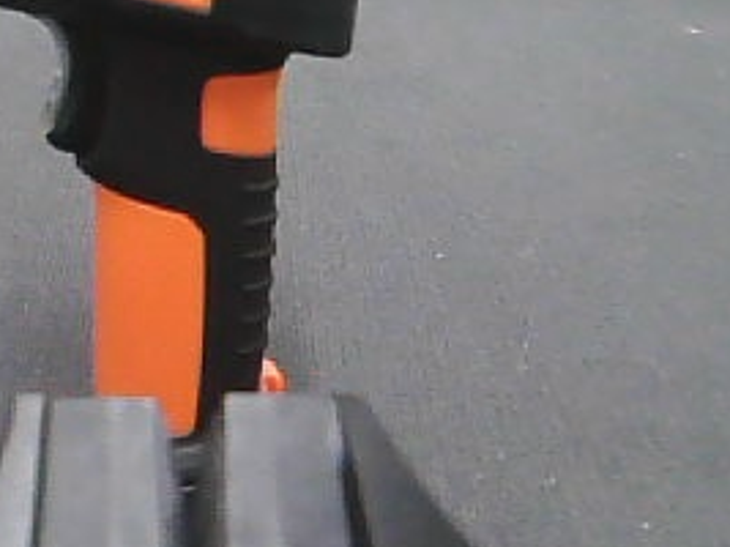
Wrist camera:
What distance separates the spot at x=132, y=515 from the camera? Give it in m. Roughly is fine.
0.10 meters, roughly.

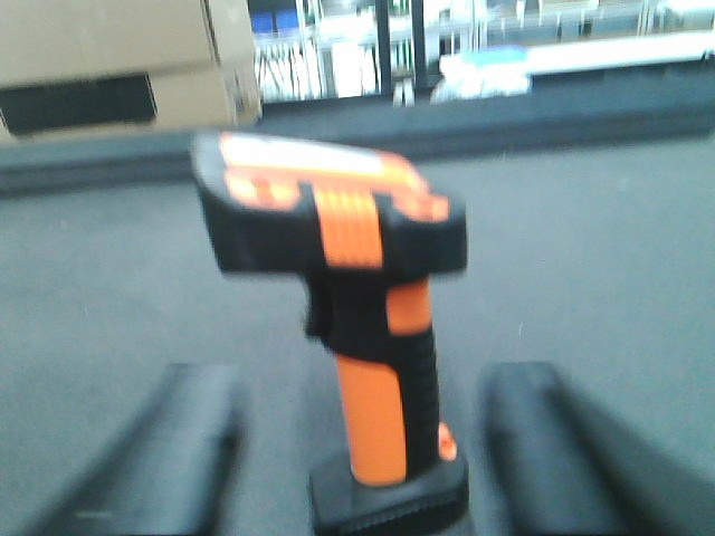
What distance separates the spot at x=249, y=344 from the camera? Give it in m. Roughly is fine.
0.43 meters, roughly.

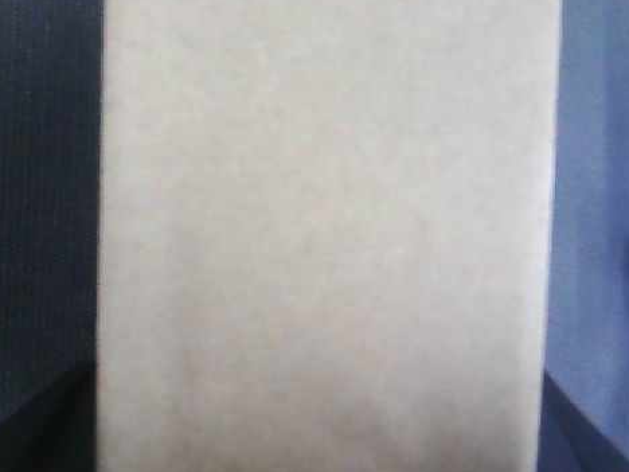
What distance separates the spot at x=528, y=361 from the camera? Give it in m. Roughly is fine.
0.07 meters, roughly.

